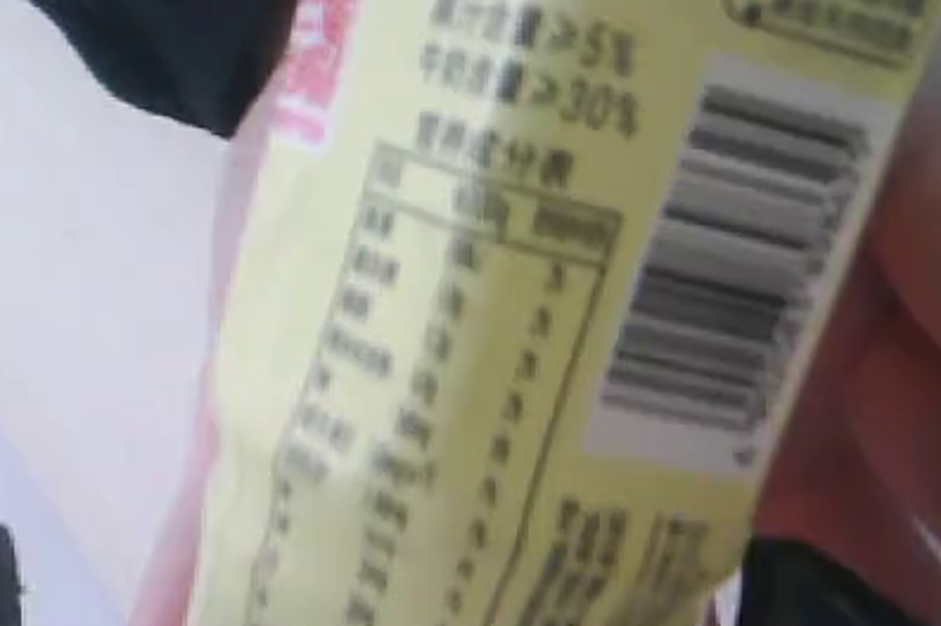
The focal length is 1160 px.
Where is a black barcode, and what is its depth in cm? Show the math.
Pixel: (769, 169)
Edges: (683, 420), (792, 102)
Apparent span = sqrt((792 - 683)^2 + (420 - 102)^2) = 336 px
Physical span ≈ 2.4 cm
Distance from the camera = focal length * physical span / apparent span = 1160 * 2.4 / 336 = 8.3 cm
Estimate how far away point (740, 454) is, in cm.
9.0
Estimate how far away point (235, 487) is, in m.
0.094
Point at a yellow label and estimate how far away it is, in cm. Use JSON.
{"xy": [615, 27], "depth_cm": 7.7}
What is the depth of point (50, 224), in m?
0.398
